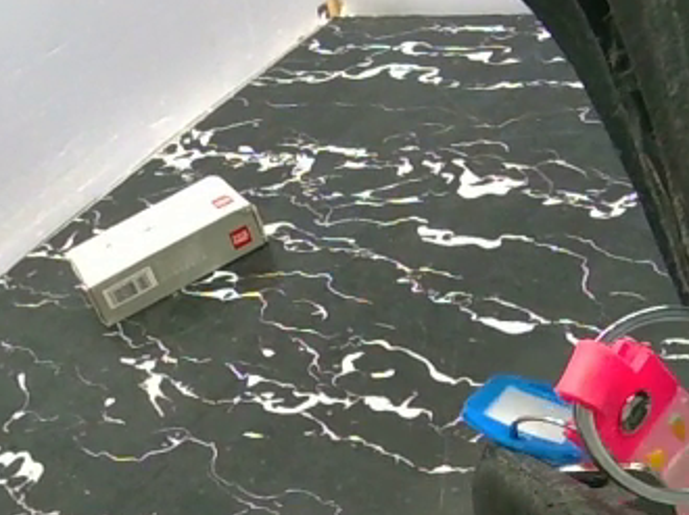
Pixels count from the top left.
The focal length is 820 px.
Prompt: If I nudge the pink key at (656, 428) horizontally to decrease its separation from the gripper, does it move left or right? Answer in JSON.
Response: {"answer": "left"}

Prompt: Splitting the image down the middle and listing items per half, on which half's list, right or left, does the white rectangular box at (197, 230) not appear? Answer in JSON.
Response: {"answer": "right"}

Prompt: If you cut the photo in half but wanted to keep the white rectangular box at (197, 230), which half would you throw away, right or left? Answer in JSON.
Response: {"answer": "right"}

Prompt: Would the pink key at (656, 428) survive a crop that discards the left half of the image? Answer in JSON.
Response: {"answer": "yes"}

